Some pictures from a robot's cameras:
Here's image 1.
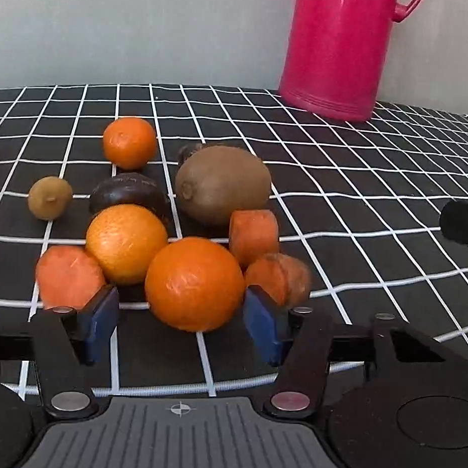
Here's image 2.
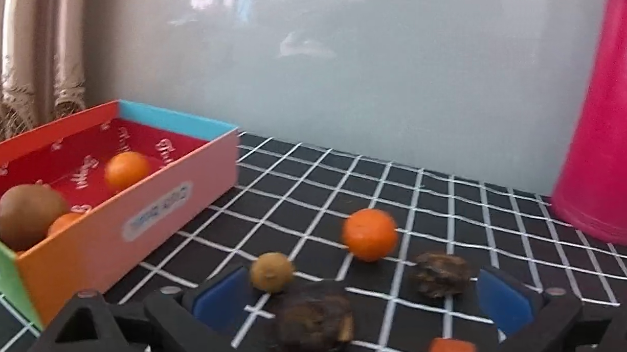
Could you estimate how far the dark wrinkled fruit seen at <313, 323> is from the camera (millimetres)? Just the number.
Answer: 186
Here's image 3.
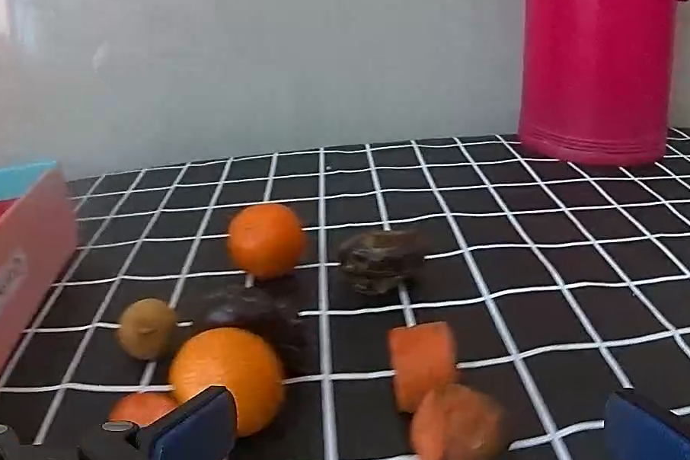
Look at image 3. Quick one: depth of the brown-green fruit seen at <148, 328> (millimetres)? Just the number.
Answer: 218
